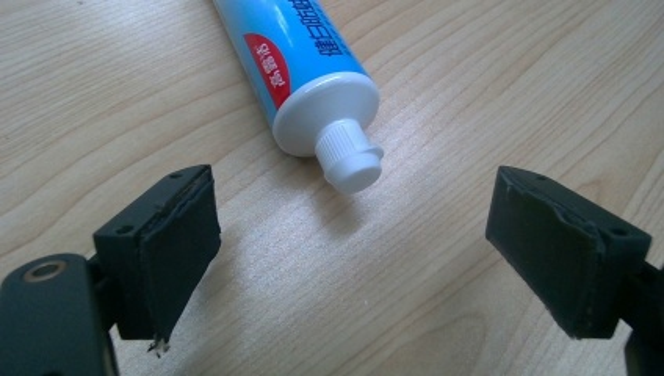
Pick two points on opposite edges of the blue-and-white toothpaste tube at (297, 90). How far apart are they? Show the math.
True size ≈ 3.4 cm
Opposite edges: (264, 106), (359, 63)
Apparent size = √((359 - 264)² + (106 - 63)²) = 104 px
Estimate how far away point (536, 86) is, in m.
0.159
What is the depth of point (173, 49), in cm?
14.8
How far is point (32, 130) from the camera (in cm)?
12.5
